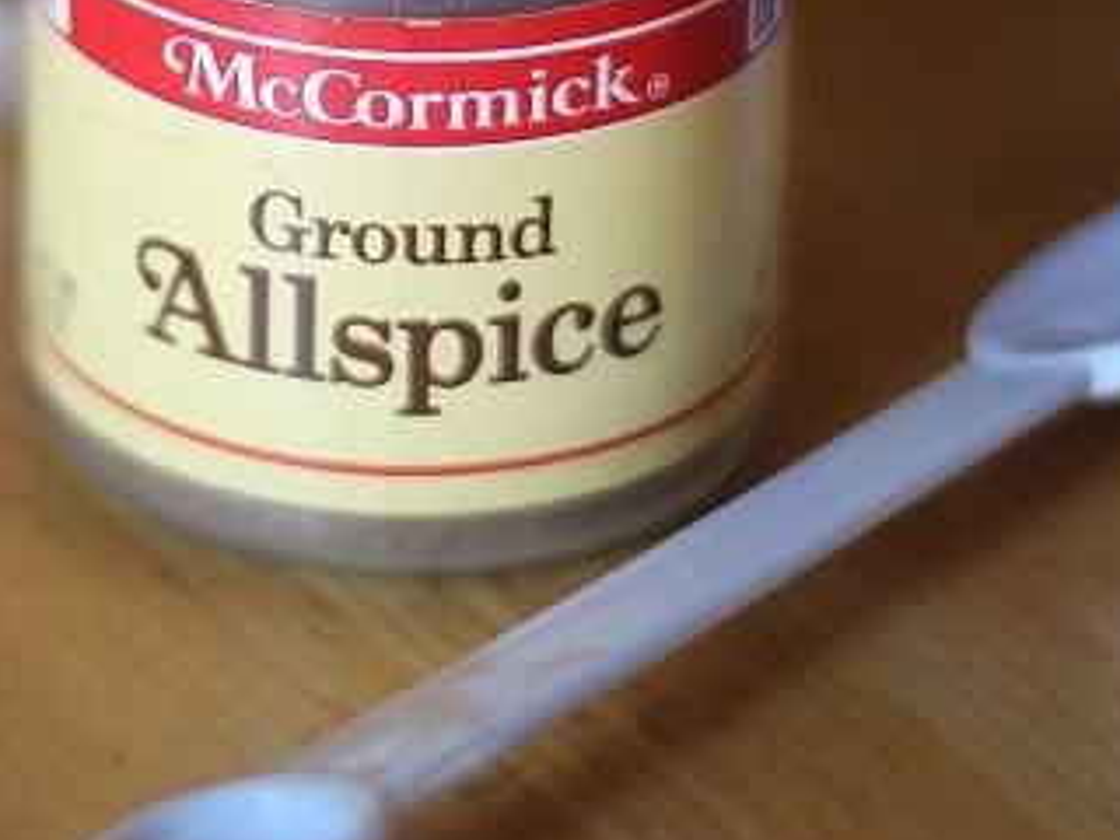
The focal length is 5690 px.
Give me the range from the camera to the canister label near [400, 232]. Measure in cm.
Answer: 32.4 centimeters
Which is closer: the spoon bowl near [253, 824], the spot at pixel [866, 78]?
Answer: The spoon bowl near [253, 824]
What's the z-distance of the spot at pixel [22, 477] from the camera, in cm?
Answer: 35.0 centimeters
